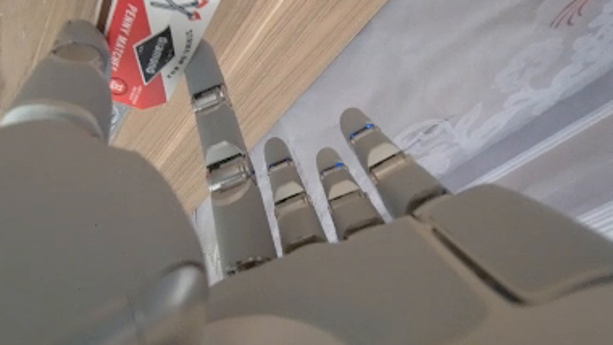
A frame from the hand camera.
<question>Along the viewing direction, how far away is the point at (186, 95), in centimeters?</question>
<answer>about 33.1 centimeters</answer>
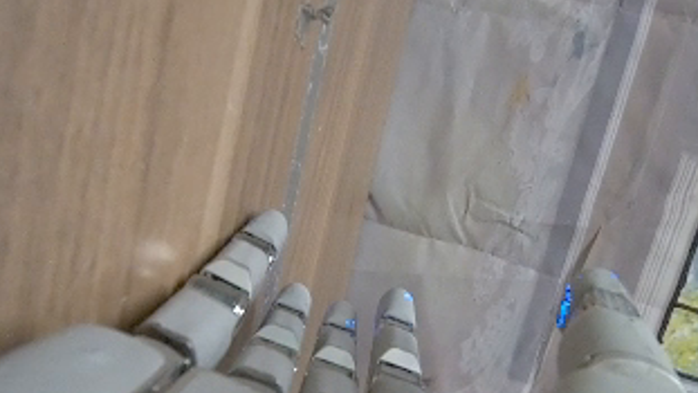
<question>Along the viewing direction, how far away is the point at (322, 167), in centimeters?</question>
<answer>about 28.5 centimeters</answer>
